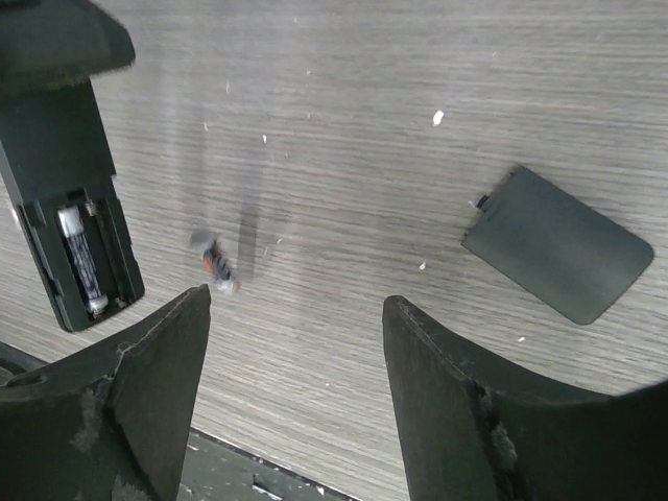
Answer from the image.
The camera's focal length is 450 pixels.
- How far do I shift left or right to line up with the small dark battery lid seen at (563,251) in cm?
- 10.0 centimeters to the right
- In the direction the gripper is pointing, how far off is the small dark battery lid seen at (563,251) in cm?
- 2.5 centimeters
